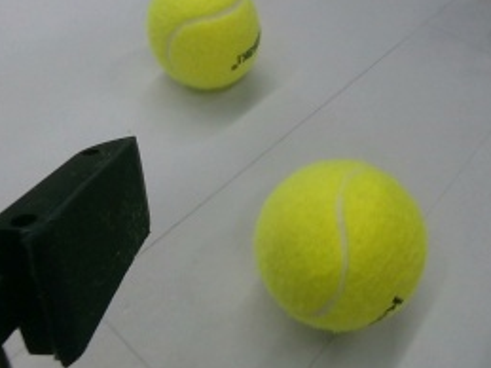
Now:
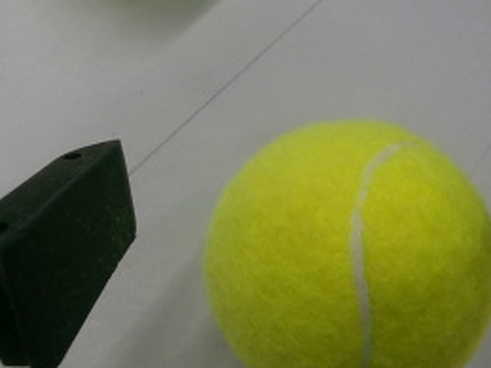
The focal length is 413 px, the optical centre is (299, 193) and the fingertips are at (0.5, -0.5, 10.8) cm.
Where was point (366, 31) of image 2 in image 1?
[358, 121]
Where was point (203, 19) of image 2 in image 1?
[246, 116]
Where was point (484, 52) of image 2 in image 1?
[439, 134]
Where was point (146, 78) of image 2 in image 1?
[207, 151]
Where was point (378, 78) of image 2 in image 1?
[365, 150]
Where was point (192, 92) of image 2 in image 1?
[237, 159]
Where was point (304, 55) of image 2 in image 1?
[314, 137]
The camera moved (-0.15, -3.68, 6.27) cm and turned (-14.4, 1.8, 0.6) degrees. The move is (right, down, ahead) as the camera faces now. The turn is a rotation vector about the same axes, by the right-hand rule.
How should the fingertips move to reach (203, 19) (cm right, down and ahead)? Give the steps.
In image 1: (246, 116)
Lens distortion: small
With the camera's turn undone = (246, 116) rotated by (14.4, -1.8, -0.6) degrees = (226, 1)
Disparity in x = 226 − 203 = 23 px
Pixels from centre = 226 − 299 = -73 px
Depth = (focal length × move right − pixels from centre × move ahead) ÷ disparity = (413 × (-0.15) − (-73) × 6.27) ÷ 23 = (-61.95 − (-457.71)) ÷ 23 = 395.76 ÷ 23 = 17.2 cm
Right of the camera = (x − centre x) × depth ÷ focal length = (203 − 299) × 17.2 ÷ 413 = -4.0 cm
Down from the camera = (y − centre y) × depth ÷ focal length = (19 − 193) × 17.2 ÷ 413 = -7.2 cm
Offset = (right, down, depth) − fingertips = (-4.0, -7.2, 17.2) − (0.5, -0.5, 10.8) = (-4.5, -6.7, 6.4) cm
Between the fingers? no
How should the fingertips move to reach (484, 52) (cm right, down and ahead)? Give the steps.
In image 1: (439, 134)
Lens distortion: small
With the camera's turn undone = (439, 134) rotated by (14.4, -1.8, -0.6) degrees = (433, 21)
Disparity in x = 433 − 484 = -51 px
Pixels from centre = 433 − 299 = 134 px
Depth = (focal length × move right − pixels from centre × move ahead) ÷ disparity = (413 × (-0.15) − 134 × 6.27) ÷ (-51) = (-61.95 − 840.18) ÷ (-51) = -902.13 ÷ (-51) = 17.7 cm
Right of the camera = (x − centre x) × depth ÷ focal length = (484 − 299) × 17.7 ÷ 413 = 7.9 cm
Down from the camera = (y − centre y) × depth ÷ focal length = (52 − 193) × 17.7 ÷ 413 = -6.0 cm
Offset = (right, down, depth) − fingertips = (7.9, -6.0, 17.7) − (0.5, -0.5, 10.8) = (7.4, -5.5, 6.9) cm
Between the fingers? no
